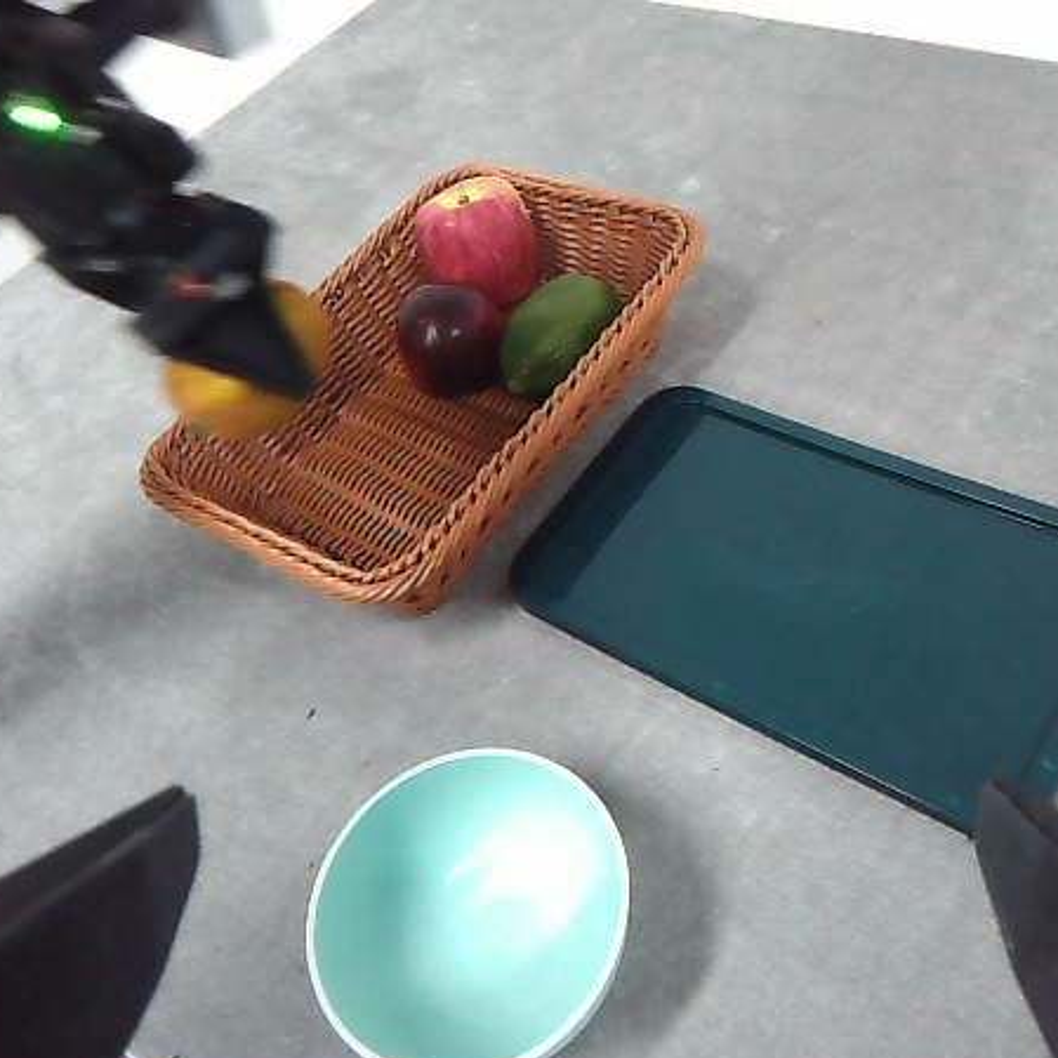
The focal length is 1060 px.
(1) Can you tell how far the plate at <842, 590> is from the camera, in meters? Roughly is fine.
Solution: About 0.49 meters
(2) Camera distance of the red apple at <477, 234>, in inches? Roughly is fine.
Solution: About 23 inches
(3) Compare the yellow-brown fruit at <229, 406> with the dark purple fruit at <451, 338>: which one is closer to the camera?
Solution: The yellow-brown fruit
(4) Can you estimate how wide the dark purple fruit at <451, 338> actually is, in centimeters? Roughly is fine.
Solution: About 5 centimeters
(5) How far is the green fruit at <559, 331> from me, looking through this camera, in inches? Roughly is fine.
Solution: About 22 inches
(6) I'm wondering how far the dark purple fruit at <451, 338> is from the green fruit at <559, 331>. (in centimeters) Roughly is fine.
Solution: About 6 centimeters
